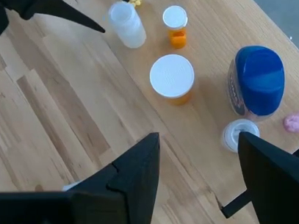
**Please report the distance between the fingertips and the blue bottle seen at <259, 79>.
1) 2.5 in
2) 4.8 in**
2

